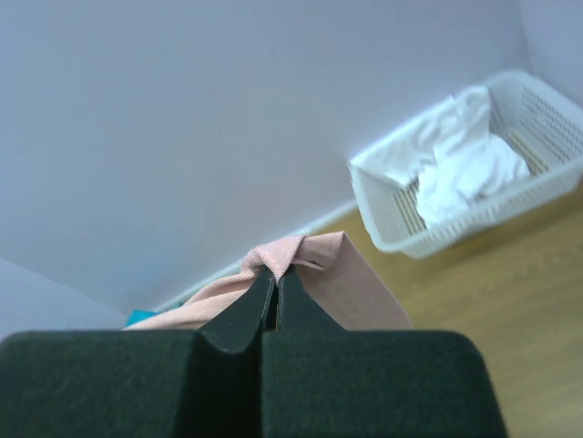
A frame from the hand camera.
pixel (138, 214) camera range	817 millimetres.
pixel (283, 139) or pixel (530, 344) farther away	Pixel (283, 139).
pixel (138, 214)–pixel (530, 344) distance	776 millimetres.
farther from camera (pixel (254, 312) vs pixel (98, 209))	Pixel (98, 209).
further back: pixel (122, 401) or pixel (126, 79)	Pixel (126, 79).
